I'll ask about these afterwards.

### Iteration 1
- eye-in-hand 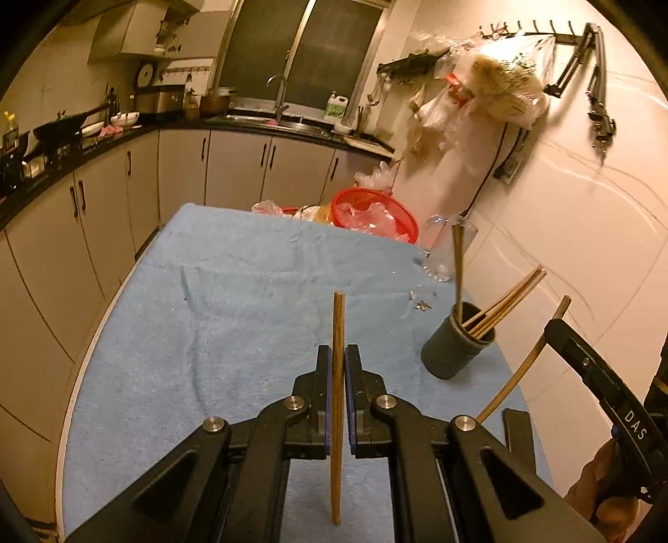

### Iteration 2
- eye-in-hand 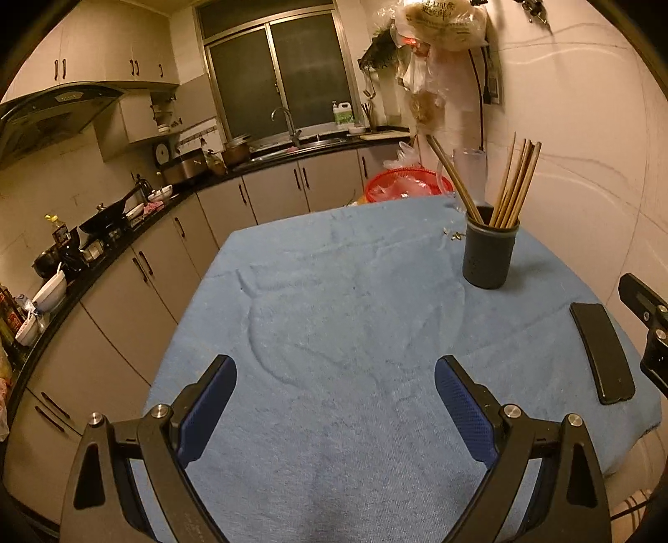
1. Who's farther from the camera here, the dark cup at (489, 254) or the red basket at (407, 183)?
the red basket
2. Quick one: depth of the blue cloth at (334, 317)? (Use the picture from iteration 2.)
13.5 inches
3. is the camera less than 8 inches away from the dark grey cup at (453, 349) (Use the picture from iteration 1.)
no
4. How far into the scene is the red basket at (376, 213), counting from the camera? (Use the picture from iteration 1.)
32.4 inches
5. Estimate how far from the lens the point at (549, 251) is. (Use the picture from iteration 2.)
14.4 inches
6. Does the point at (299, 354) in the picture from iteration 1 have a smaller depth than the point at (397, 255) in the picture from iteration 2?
yes
